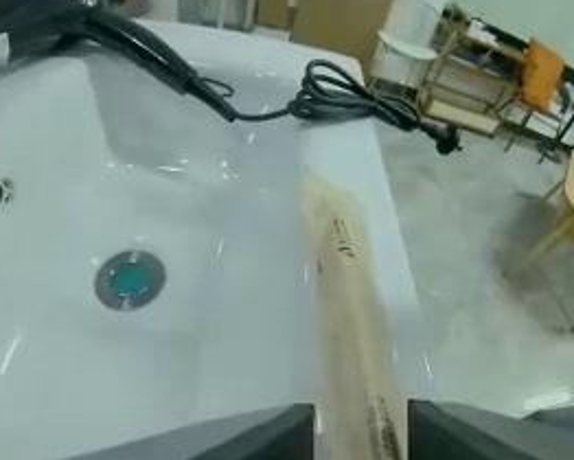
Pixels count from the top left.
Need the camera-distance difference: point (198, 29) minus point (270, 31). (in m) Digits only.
-1.764
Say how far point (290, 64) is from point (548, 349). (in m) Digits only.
1.477
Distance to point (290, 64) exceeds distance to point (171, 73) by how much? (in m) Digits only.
0.059
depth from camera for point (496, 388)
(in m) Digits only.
0.970
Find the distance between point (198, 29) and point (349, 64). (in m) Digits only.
0.202
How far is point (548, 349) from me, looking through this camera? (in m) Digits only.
1.073
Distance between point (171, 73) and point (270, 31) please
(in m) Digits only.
2.222
